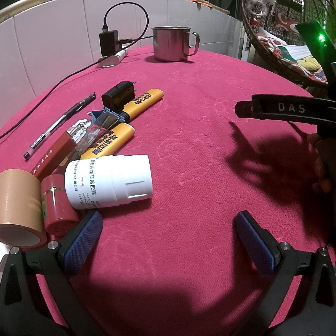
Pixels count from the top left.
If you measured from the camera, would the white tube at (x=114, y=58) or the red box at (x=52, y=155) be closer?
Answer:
The red box, by the look of it.
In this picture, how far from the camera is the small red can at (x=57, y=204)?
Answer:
Maybe 88 millimeters.
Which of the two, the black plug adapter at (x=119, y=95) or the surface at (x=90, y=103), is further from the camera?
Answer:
The surface at (x=90, y=103) is farther.
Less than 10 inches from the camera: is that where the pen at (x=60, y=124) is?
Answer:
yes
